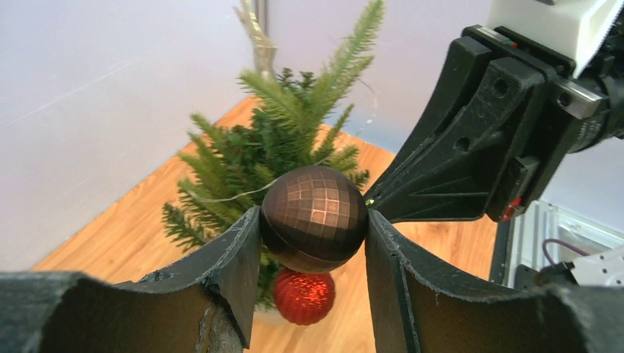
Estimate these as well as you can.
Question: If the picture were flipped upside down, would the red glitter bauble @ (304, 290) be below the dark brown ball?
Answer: no

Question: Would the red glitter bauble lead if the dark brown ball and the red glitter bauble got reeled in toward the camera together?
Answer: no

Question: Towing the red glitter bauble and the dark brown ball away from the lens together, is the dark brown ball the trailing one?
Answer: yes

